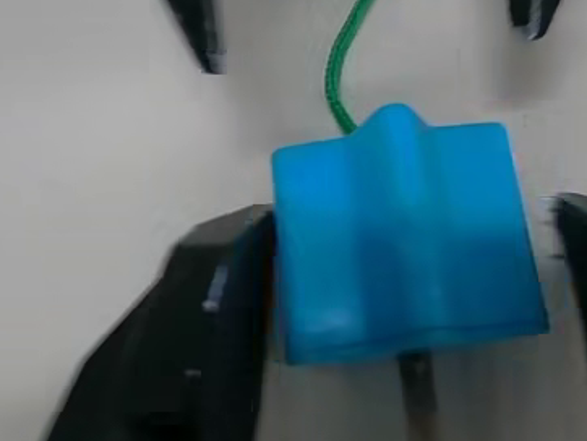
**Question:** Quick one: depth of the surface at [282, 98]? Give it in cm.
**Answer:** 10.9 cm.

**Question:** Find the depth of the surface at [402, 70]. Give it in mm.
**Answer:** 107 mm.

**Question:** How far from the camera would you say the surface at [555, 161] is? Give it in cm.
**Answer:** 9.9 cm.

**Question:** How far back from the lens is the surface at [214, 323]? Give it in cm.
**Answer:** 7.2 cm.

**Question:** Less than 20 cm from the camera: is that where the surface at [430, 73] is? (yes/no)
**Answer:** Yes.

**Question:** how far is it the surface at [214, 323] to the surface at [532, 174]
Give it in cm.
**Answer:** 5.7 cm.

